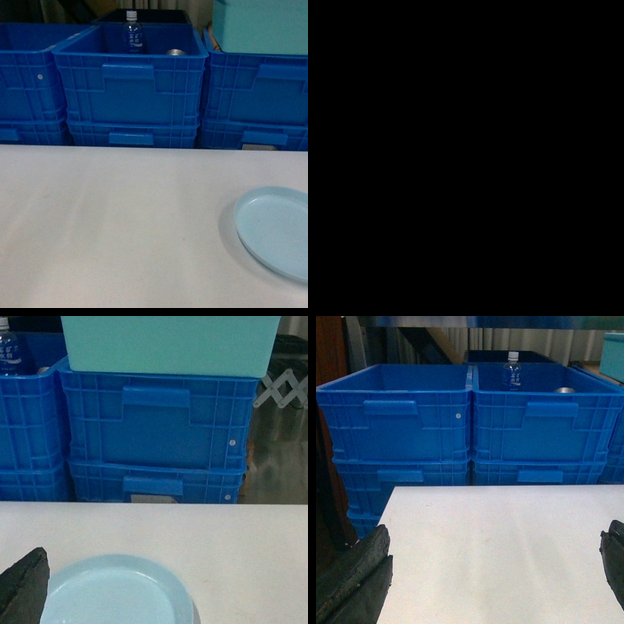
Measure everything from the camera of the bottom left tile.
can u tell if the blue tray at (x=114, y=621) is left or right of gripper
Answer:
left
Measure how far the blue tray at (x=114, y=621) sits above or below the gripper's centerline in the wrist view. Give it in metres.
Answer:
down: 0.258 m
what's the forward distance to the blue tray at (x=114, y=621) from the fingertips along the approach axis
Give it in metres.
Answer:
about 0.183 m
